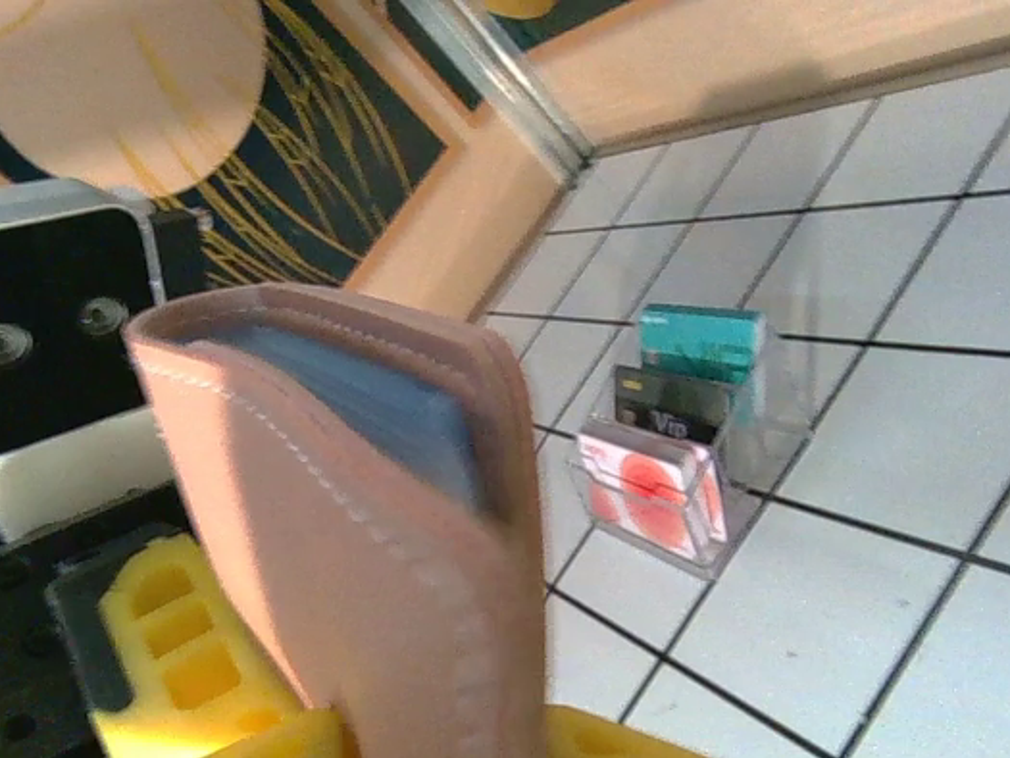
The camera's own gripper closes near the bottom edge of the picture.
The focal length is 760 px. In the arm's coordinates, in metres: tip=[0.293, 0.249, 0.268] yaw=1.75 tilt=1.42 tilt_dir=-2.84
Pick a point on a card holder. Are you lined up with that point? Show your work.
Card holder: at (391, 591)
Going straight down, the gripper lands: below the picture
Offset right in the picture ≈ 0.021 m
Offset up in the picture ≈ -0.007 m (as if seen from straight overhead; perspective puts the point's pixel above the landing spot)
Picture right, in the arm's axes = (cos(yaw), sin(yaw)) = (cos(1.75), sin(1.75)) = (-0.178, 0.984)
Picture up, in the arm's axes = (-sin(yaw), cos(yaw)) = (-0.984, -0.178)
Move = offset right × picture right + offset up × picture up = 0.021 × (-0.178, 0.984) + (-0.007) × (-0.984, -0.178) = (0.003, 0.022) m
Goal = tip + move = (0.293, 0.249) + (0.003, 0.022) = (0.296, 0.271) m
Distance to move = √(0.003² + 0.022²) = 0.022 m
Lined up (within 0.02 m)? 0.022 ≥ 0.02, so no
